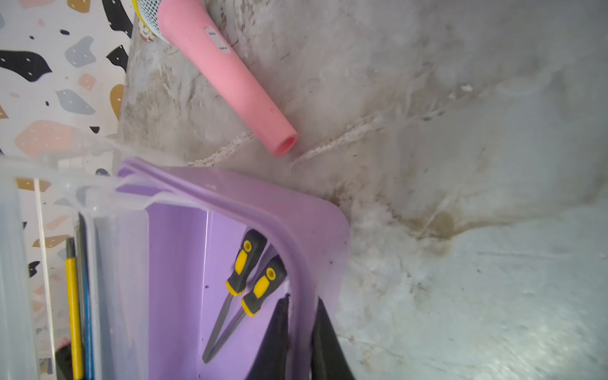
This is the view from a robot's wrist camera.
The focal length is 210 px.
ok so the pink toy mic at pixel (226, 76) and the surface at (402, 191), which one is further away from the camera in this shot
Between the surface at (402, 191) and the pink toy mic at pixel (226, 76), the one that lies farther from the camera is the pink toy mic at pixel (226, 76).
What is the distance between the camera and the surface at (440, 155) (millimetres)?
Seen from the camera, the surface at (440, 155) lies at a depth of 110 millimeters.
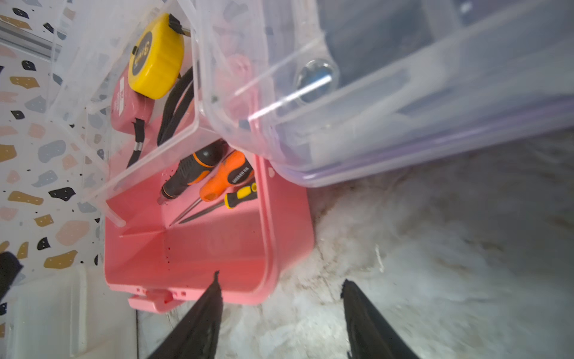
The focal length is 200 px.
ok so the pink toolbox at pixel (217, 249) and the surface at (416, 257), which one is further away from the camera in this shot
Between the surface at (416, 257) and the pink toolbox at pixel (217, 249), the one that lies farther from the camera is the pink toolbox at pixel (217, 249).
What is the distance between the camera and the surface at (202, 299) (millimetres)?
Seen from the camera, the surface at (202, 299) lies at a depth of 79 millimeters.
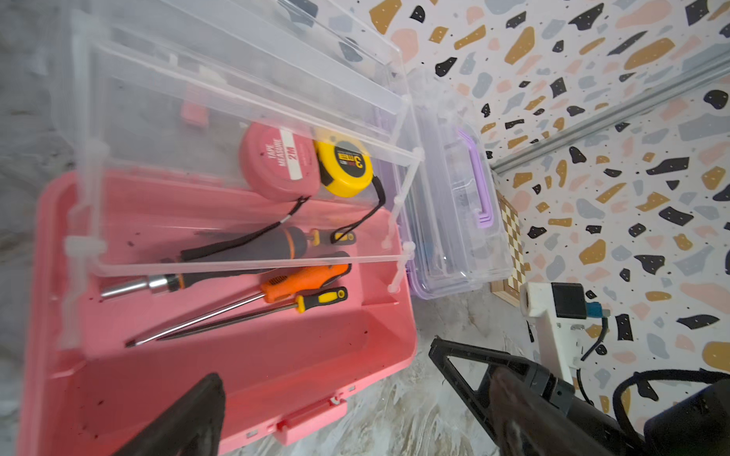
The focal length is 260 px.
ok so the surface at (521, 99) and the pink toolbox at pixel (271, 377), which one is further away from the camera in this shot
Between the pink toolbox at pixel (271, 377) and the surface at (521, 99), the one that lies farther from the camera is the surface at (521, 99).
What is the distance between the camera and the surface at (357, 385) (millimetres)?
Seen from the camera, the surface at (357, 385) lies at a depth of 223 millimeters.
